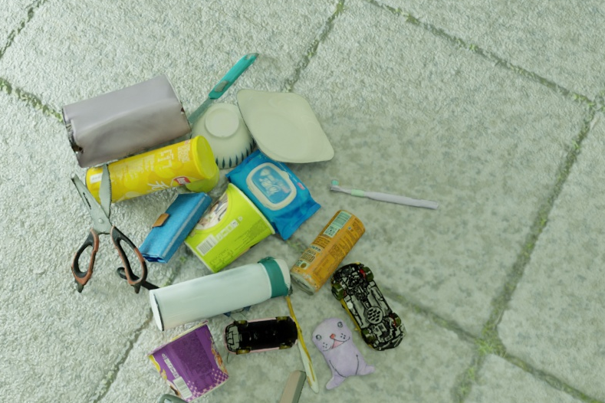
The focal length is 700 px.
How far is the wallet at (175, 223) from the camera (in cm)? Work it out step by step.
Edges: (198, 192), (148, 261)
Actual span parallel to the image plane ≈ 14.1 cm
Apparent span = √((198 - 148)² + (261 - 192)²) = 85 px
Distance from the camera = focal length × actual span / apparent span = 700 × 14.1 / 85 = 116.1 cm
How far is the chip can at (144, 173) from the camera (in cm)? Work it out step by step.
Edges: (92, 195), (215, 159)
Actual span parallel to the image plane ≈ 21.1 cm
Apparent span = √((215 - 92)² + (195 - 159)²) = 128 px
Distance from the camera = focal length × actual span / apparent span = 700 × 21.1 / 128 = 115.4 cm
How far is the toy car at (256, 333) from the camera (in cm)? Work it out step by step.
Edges: (224, 339), (297, 330)
Actual span parallel to the image plane ≈ 11.8 cm
Apparent span = √((297 - 224)² + (339 - 330)²) = 74 px
Distance from the camera = focal length × actual span / apparent span = 700 × 11.8 / 74 = 111.6 cm
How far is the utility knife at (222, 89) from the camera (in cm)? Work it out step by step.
Edges: (254, 52), (188, 122)
Actual span parallel to the image plane ≈ 16.9 cm
Apparent span = √((254 - 188)² + (122 - 52)²) = 96 px
Distance from the camera = focal length × actual span / apparent span = 700 × 16.9 / 96 = 123.2 cm
